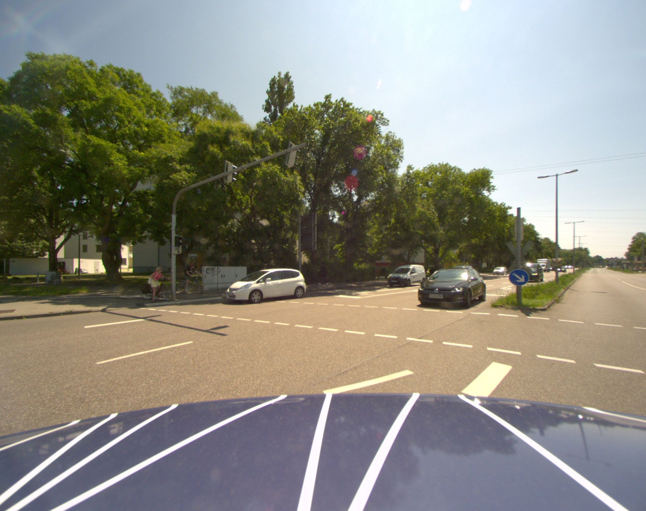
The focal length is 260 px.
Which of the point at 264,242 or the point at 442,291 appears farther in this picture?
the point at 264,242

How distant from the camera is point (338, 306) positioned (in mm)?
10329

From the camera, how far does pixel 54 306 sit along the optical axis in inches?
439

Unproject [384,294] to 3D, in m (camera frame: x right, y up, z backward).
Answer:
(3.62, -2.29, -14.83)

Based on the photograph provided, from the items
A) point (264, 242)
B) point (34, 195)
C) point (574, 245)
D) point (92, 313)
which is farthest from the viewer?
point (574, 245)

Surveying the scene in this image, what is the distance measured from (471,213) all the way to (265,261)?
3568 centimetres

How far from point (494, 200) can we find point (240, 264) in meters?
44.3

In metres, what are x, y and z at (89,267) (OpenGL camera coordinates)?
(-40.40, -2.15, -45.64)

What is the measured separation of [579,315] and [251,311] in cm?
1135

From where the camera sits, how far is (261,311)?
9810 millimetres

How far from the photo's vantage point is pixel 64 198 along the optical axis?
22.0 meters

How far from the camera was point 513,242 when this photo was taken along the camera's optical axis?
6391 cm

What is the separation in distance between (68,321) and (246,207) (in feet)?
61.3

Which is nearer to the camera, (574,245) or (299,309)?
(299,309)

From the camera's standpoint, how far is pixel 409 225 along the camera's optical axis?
30.7 meters

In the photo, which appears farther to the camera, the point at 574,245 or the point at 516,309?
the point at 574,245

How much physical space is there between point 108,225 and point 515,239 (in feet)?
261

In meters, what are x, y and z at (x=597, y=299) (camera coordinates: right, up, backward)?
(13.32, -2.14, -12.05)

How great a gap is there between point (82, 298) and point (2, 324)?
527cm

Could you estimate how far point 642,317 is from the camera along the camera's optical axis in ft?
25.5

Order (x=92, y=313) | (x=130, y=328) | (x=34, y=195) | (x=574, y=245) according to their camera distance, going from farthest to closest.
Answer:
(x=574, y=245) → (x=34, y=195) → (x=92, y=313) → (x=130, y=328)

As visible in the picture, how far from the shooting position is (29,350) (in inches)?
216

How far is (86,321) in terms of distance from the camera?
28.2 ft
